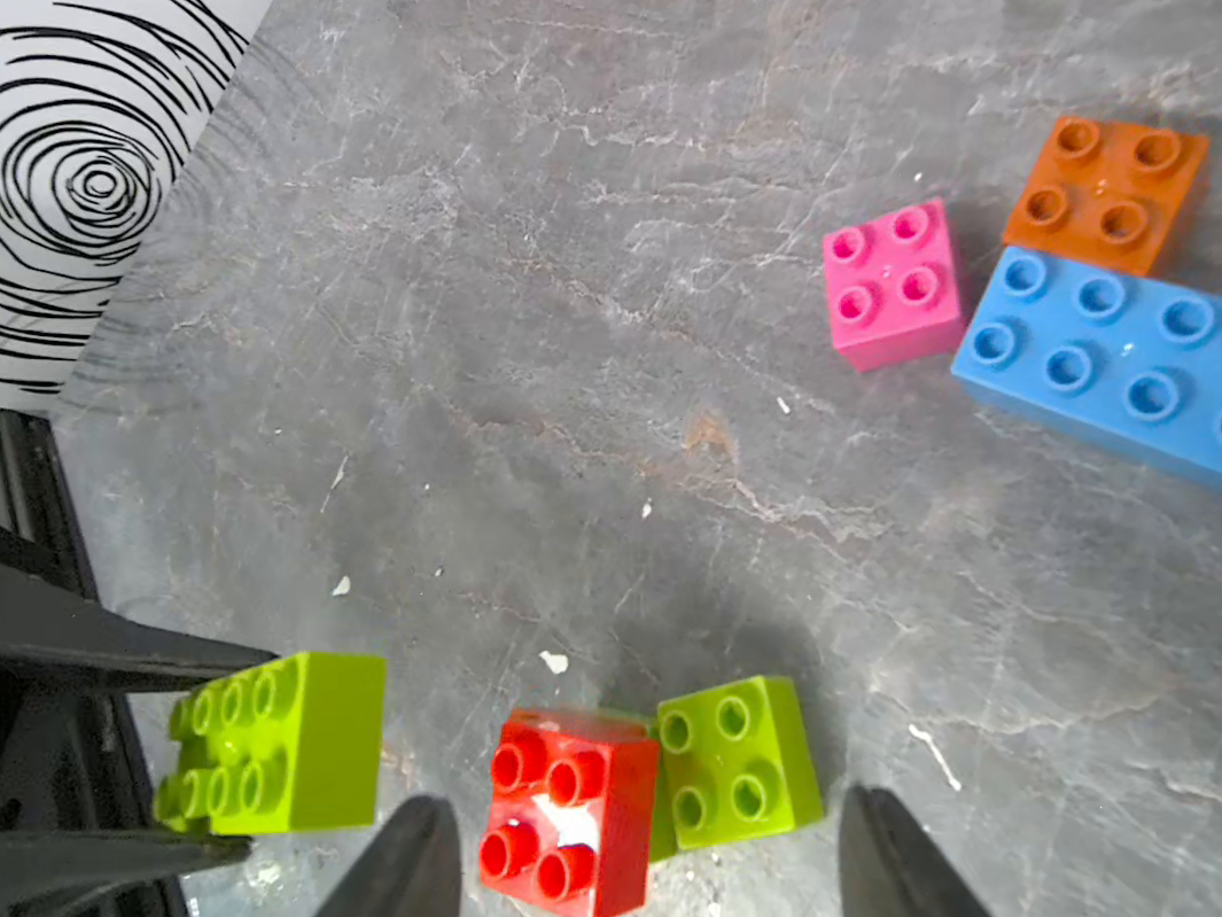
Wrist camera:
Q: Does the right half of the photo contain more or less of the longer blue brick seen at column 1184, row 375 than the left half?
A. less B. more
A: B
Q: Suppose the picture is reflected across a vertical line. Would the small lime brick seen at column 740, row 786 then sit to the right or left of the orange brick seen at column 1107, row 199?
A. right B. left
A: A
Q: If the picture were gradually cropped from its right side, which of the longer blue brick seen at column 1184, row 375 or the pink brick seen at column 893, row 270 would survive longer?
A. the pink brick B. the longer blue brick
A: A
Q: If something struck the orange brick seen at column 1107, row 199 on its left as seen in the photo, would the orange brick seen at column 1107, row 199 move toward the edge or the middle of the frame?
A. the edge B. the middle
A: A
